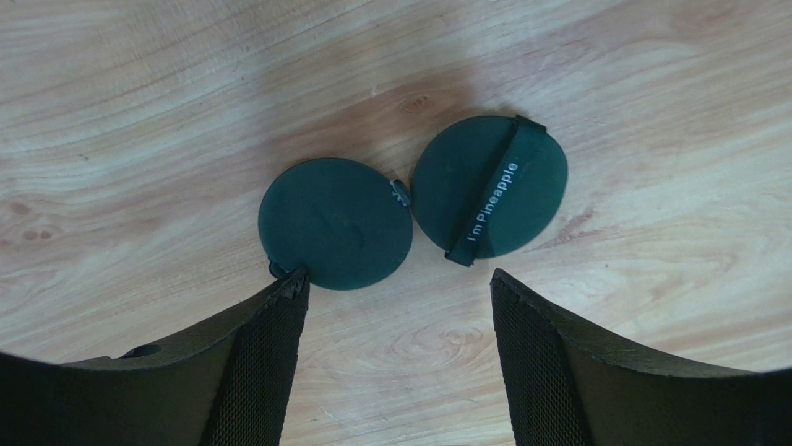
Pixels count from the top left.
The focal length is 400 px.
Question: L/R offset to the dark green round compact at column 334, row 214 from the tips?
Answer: Left: 2.2 centimeters

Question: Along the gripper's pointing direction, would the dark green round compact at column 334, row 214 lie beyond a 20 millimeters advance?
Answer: No

